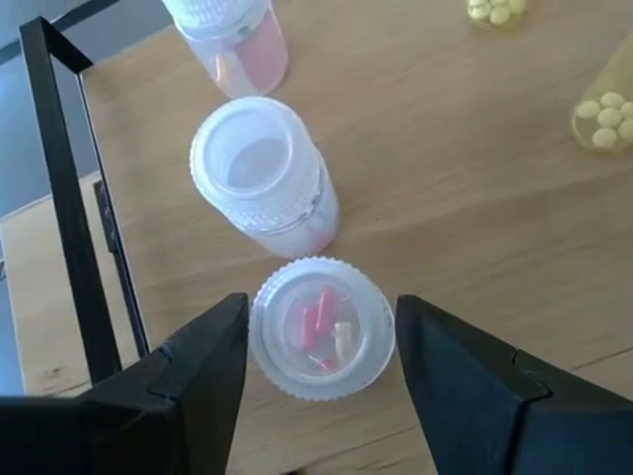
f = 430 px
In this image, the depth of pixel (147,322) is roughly 165 mm.
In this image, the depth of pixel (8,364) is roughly 1256 mm.
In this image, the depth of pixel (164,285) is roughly 168 mm.
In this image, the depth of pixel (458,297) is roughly 150 mm.
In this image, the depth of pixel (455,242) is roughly 155 mm.
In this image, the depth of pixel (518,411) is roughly 62 mm.
